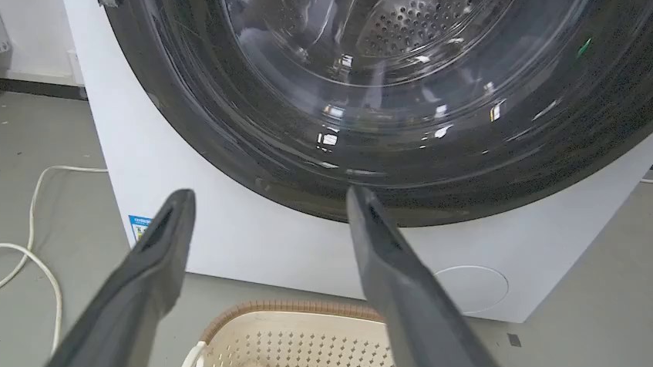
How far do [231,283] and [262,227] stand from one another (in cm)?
15.6

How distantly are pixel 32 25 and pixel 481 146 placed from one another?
1117 mm

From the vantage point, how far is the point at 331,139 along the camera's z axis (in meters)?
0.387

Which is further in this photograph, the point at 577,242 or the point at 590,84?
the point at 577,242

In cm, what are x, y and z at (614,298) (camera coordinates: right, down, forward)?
(49.2, 19.8, 69.0)

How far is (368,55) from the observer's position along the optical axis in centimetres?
38.7

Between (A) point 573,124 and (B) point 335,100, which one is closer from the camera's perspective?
(A) point 573,124

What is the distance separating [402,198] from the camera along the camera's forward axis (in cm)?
39.1

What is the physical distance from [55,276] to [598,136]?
2.400 ft

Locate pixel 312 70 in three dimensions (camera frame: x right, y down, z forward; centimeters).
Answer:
(-1.6, -11.9, 39.7)

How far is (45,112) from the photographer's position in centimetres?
94.0

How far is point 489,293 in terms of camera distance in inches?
21.56

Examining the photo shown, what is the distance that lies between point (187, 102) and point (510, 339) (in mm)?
577

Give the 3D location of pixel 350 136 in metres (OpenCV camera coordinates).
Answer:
(0.023, -0.047, 0.390)

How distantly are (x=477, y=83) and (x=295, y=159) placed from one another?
0.625ft

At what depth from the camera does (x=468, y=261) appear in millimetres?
509

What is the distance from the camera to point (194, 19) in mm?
322

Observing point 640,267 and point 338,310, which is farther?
point 640,267

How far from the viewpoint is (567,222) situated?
17.99 inches

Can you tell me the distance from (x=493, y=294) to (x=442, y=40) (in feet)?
1.183

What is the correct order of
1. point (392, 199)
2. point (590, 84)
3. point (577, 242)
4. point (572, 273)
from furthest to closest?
point (572, 273)
point (577, 242)
point (392, 199)
point (590, 84)

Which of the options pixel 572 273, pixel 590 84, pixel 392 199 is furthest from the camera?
pixel 572 273

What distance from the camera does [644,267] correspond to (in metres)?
0.756
